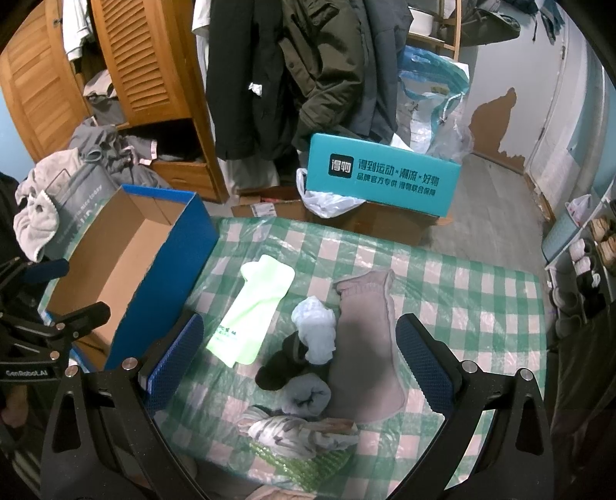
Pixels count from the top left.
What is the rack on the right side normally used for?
Storing shoes.

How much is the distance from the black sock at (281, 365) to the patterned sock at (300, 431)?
Somewhere around 93 mm.

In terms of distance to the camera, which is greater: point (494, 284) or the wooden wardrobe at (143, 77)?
The wooden wardrobe at (143, 77) is deeper.

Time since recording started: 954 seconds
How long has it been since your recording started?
954 seconds.

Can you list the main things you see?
I see cloth items on a checked tablecloth, two blue cardboard boxes, hanging jackets, a wooden wardrobe and a shoe rack.

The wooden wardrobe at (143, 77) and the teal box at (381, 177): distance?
I get 829 mm.

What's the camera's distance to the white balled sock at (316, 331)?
264 mm from the camera.

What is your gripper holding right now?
Nothing, it's empty.

